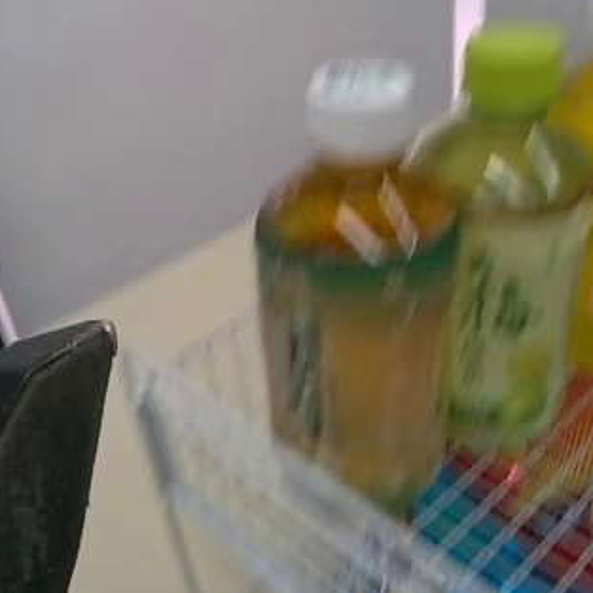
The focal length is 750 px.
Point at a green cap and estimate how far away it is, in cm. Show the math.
Position in the image: (514, 57)
Endpoints: (465, 63), (562, 68)
Span in pixels = √((562 - 465)² + (68 - 63)²) = 97 px
Actual span ≈ 2.9 cm
Depth = focal length × actual span / span in pixels = 750 × 2.9 / 97 = 22.4 cm
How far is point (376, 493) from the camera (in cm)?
25.7
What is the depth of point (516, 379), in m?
0.273
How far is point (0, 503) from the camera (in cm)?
6.6
